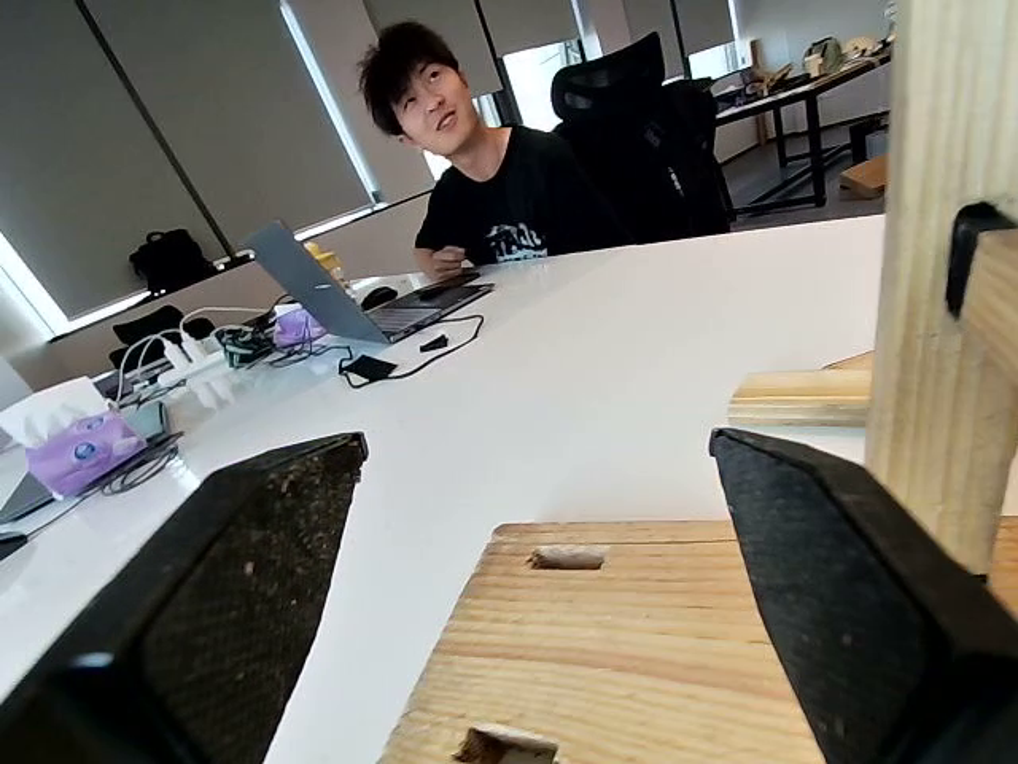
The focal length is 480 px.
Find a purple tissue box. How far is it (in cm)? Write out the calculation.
Location: (93, 446)
Edges: (70, 425), (98, 477)
Size in pixels = sqrt((98 - 70)**2 + (477 - 425)**2) = 59 px
Real size ~ 7.7 cm
Depth = focal length * real size / size in pixels = 480 * 7.7 / 59 = 62.6 cm
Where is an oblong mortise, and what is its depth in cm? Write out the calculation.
Location: (546, 557)
Edges: (528, 557), (603, 557)
Size in pixels = 603 - 528 = 75 px
Real size ~ 3.6 cm
Depth = focal length * real size / size in pixels = 480 * 3.6 / 75 = 23.0 cm
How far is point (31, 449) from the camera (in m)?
0.619
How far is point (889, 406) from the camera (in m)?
0.132
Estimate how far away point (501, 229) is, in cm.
103.1
